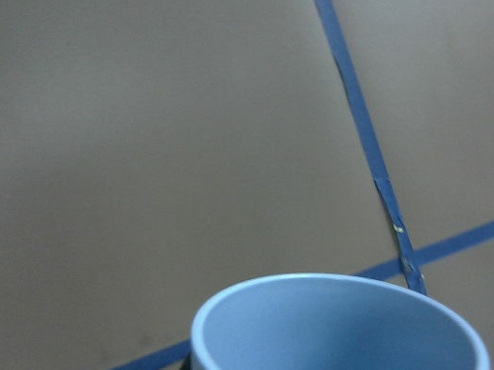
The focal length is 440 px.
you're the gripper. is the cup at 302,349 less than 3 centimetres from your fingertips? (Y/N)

Y

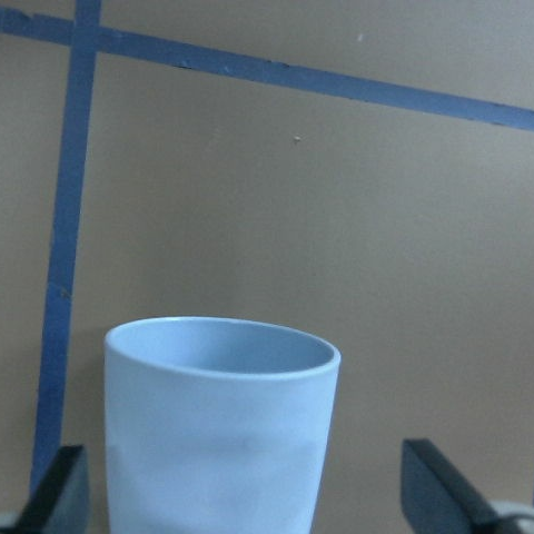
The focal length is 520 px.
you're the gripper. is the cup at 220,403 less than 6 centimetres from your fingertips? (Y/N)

Y

